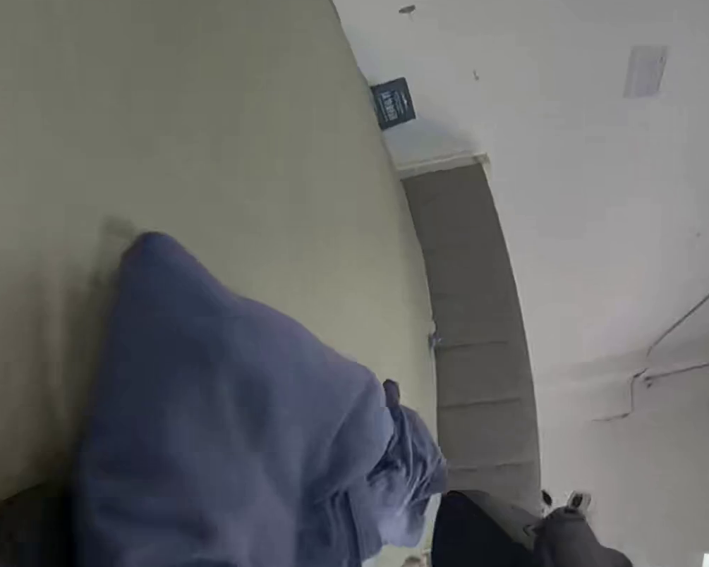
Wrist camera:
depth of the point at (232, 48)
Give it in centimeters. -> Around 20.0cm.
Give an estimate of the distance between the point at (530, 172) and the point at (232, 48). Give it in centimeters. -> Around 158.1cm.
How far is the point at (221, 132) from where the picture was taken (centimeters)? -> Around 17.2cm.
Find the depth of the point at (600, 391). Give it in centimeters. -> Around 469.9cm.
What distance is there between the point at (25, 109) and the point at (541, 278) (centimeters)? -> Around 262.5cm.
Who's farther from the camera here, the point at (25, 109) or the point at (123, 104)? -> The point at (123, 104).
